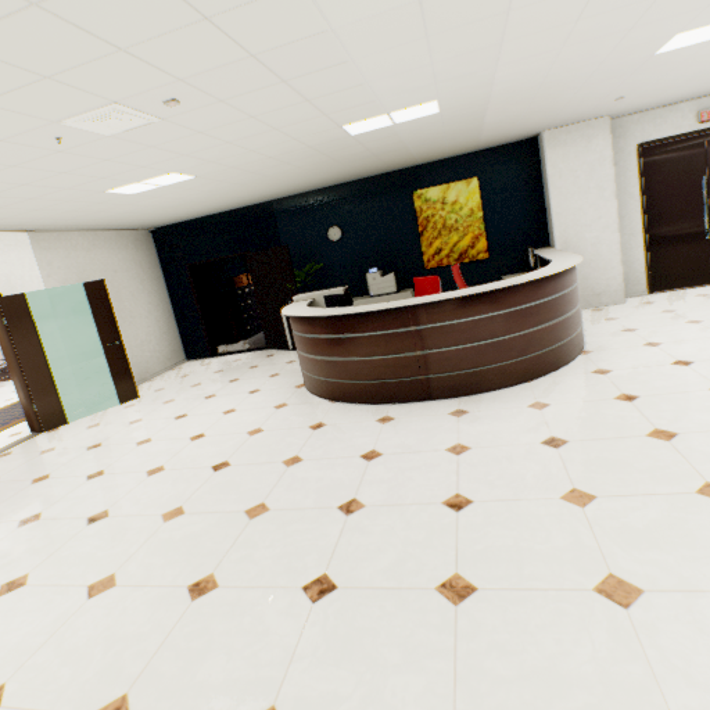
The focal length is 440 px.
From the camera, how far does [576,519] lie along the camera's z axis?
2665 millimetres

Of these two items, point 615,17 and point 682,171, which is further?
point 682,171

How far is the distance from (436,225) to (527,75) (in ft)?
13.7

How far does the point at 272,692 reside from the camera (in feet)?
6.61

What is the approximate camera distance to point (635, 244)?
296 inches

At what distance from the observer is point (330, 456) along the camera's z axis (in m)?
4.08

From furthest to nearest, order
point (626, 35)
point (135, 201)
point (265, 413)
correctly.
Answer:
point (135, 201)
point (265, 413)
point (626, 35)

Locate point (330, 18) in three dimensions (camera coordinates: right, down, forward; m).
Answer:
(-0.13, -1.82, 2.29)

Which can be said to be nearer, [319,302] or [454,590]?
[454,590]

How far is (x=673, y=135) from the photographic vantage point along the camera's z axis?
6939mm

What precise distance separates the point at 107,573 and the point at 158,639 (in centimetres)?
90

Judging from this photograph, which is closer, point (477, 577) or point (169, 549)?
point (477, 577)

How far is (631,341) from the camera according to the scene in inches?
215

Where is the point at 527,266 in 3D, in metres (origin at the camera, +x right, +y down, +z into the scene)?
(3.08, -1.59, 7.84)

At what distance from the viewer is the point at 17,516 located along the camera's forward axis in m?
4.18

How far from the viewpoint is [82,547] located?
3.45 m

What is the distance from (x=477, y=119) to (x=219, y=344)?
8.44 meters

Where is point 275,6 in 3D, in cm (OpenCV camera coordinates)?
(-39, -171, 207)

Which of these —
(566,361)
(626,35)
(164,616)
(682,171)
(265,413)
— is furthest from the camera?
(682,171)

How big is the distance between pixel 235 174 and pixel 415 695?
561 centimetres

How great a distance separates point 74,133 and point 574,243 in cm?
712

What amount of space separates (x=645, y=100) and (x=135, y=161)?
22.3 feet

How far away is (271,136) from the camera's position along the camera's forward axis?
428cm
